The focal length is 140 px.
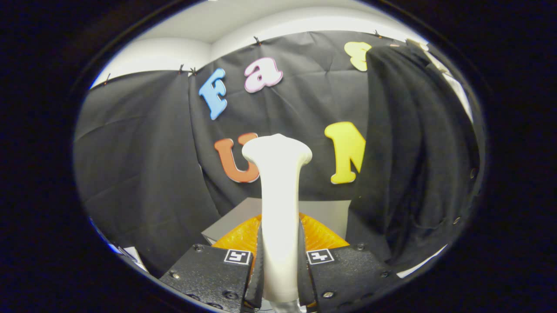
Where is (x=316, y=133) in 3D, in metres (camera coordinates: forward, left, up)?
(0.607, -0.150, 0.127)

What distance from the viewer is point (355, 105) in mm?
505

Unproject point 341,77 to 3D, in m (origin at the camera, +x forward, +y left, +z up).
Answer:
(0.491, -0.271, 0.426)

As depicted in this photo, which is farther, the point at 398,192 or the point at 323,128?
the point at 323,128

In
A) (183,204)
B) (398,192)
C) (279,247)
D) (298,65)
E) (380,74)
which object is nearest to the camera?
(279,247)

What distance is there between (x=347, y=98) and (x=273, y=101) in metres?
0.35

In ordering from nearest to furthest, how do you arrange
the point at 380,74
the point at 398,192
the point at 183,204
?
1. the point at 380,74
2. the point at 398,192
3. the point at 183,204

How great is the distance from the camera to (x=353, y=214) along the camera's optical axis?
28.6 cm

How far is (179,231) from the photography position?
554mm

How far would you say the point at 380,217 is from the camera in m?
0.21

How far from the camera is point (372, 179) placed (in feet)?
0.78

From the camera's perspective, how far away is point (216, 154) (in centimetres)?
79.0

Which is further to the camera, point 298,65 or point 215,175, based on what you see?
point 215,175

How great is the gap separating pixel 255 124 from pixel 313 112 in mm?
294

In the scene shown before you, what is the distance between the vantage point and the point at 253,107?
654mm

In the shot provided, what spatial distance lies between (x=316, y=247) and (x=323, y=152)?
0.57 meters

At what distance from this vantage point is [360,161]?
0.53 m

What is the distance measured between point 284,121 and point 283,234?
0.60 m

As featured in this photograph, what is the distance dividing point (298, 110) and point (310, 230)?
599mm

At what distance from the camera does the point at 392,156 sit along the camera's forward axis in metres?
0.18

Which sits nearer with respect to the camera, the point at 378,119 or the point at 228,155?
the point at 378,119

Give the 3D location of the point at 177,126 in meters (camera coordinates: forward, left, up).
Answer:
(0.663, 0.647, 0.225)

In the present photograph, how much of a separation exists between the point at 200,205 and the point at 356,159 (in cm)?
95.0
